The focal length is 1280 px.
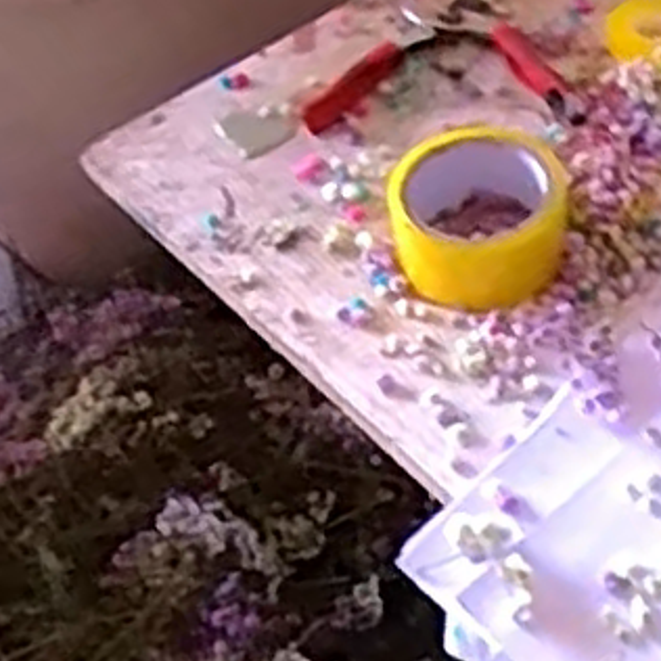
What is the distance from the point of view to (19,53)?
1.161m

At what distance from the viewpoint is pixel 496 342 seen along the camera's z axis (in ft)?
2.238

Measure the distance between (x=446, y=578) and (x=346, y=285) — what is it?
202 mm

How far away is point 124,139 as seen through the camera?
0.851 meters

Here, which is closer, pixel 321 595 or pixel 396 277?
pixel 396 277

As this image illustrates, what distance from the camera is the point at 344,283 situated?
0.733m

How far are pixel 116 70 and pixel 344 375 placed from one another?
61.5 centimetres

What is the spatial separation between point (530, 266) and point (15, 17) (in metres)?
0.621

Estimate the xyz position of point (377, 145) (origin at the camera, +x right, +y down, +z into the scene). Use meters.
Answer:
(0.030, -0.118, 0.811)

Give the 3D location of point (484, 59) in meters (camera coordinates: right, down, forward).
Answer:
(0.102, -0.181, 0.843)

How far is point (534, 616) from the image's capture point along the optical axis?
56.6 cm

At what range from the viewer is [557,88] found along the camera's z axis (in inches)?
31.84

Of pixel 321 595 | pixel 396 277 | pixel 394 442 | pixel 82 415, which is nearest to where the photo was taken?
pixel 394 442

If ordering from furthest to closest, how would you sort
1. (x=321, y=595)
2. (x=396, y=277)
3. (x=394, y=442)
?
(x=321, y=595) > (x=396, y=277) > (x=394, y=442)

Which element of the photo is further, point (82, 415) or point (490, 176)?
point (82, 415)

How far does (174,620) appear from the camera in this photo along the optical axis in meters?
0.918

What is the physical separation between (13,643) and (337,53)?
1.633 ft

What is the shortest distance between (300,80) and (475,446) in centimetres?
33.9

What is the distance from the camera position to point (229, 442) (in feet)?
3.354

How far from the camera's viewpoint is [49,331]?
4.014 feet

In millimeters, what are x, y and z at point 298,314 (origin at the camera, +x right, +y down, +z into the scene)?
(-17, -9, 721)

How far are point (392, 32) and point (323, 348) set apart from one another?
281 millimetres

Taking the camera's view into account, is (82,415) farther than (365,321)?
Yes
